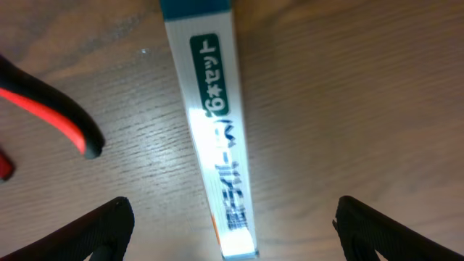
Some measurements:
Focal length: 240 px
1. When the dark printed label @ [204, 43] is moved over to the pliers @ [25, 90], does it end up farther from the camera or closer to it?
farther
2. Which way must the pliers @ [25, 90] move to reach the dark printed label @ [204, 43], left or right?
right
